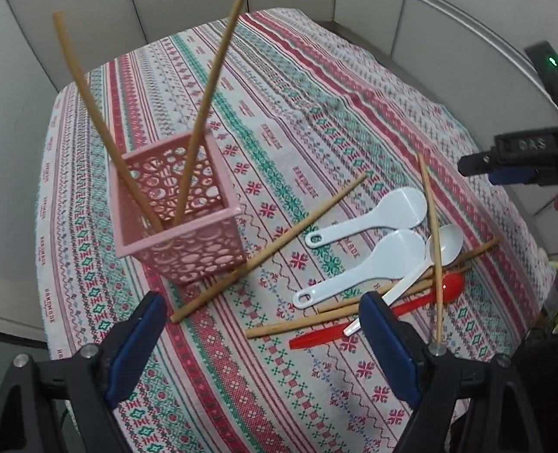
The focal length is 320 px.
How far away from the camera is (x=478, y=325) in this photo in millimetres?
208

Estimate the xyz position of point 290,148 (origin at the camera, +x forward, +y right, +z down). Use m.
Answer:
(0.294, 0.013, -0.087)

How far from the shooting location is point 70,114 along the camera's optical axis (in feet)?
1.15

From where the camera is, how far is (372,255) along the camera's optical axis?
0.24 meters

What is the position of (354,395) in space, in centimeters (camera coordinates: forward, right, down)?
(18.7, 6.4, 13.9)

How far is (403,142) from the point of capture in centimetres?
30.3

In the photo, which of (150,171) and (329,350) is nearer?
(150,171)

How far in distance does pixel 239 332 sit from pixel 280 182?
0.15m

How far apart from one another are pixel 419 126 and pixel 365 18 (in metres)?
0.88

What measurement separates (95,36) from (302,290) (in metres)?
1.01

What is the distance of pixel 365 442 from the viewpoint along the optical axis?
166 mm

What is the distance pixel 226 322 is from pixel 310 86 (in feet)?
1.07

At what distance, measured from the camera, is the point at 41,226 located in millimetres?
250

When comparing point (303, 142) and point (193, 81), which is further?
point (193, 81)

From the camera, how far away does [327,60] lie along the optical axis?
0.39 m

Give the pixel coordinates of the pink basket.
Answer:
(178, 219)

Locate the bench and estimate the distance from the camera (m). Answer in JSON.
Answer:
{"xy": [231, 428], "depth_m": 0.172}

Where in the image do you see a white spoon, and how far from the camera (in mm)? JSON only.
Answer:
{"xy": [443, 245], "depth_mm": 239}

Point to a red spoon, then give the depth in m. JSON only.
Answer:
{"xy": [445, 289], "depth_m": 0.218}

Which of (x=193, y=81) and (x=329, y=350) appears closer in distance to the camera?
(x=329, y=350)

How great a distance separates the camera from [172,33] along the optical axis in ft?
2.44
